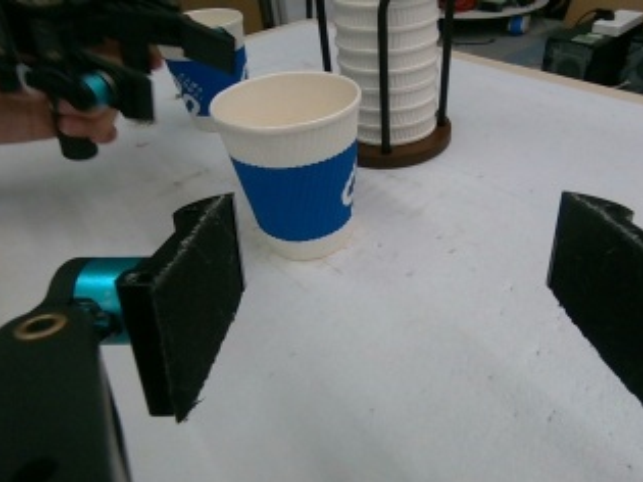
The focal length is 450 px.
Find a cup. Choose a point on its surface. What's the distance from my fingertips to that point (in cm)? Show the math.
Where the fingertips would meet: at (396, 270), depth: about 11.2 cm
Cup: at (297, 205), depth: about 24.1 cm
Ahead = object depth - fingertip depth = 24.1 - 11.2 = 12.9 cm
Right of the fingertips: about -4.3 cm
Down from the fingertips: about -2.8 cm
Distance = sqrt(ahead^2 + right^2 + down^2) = sqrt(12.9^2 + (-4.3)^2 + (-2.8)^2) = 13.9 cm
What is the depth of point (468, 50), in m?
2.53
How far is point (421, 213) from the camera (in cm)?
29.9
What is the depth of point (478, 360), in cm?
20.9
